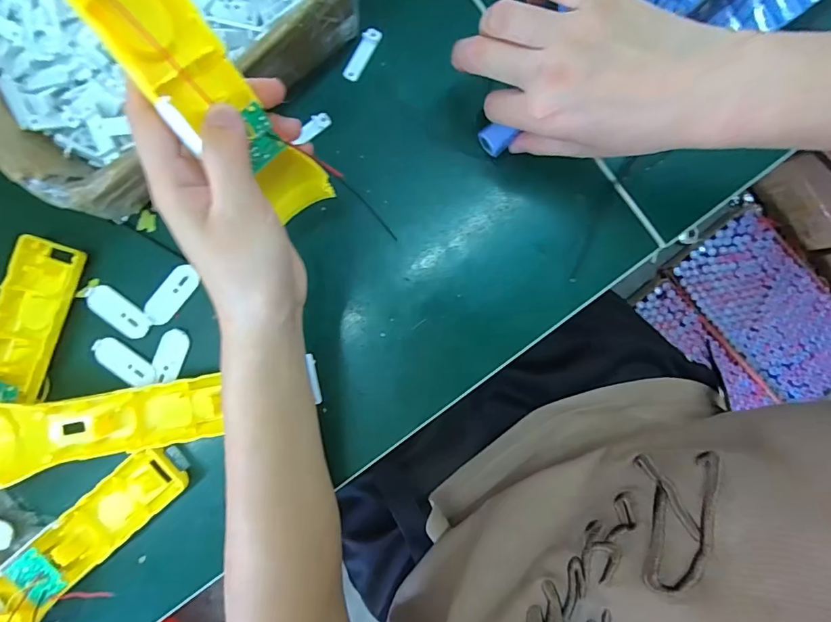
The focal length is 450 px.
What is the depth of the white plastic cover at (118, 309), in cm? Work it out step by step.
Edge pixels: (88, 290), (146, 334)
True span ~ 5.3 cm
Span in the image = sqrt((146 - 88)**2 + (334 - 290)**2) = 73 px
Depth = focal length * true span / span in the image = 450 * 5.3 / 73 = 32.7 cm
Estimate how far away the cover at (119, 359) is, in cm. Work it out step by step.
Edge pixels: (94, 342), (152, 384)
True span ~ 5.2 cm
Span in the image = sqrt((152 - 94)**2 + (384 - 342)**2) = 72 px
Depth = focal length * true span / span in the image = 450 * 5.2 / 72 = 32.5 cm
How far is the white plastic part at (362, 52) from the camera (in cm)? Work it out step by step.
Edge pixels: (375, 29), (348, 80)
True span ~ 4.0 cm
Span in the image = sqrt((375 - 348)**2 + (80 - 29)**2) = 58 px
Depth = focal length * true span / span in the image = 450 * 4.0 / 58 = 31.0 cm
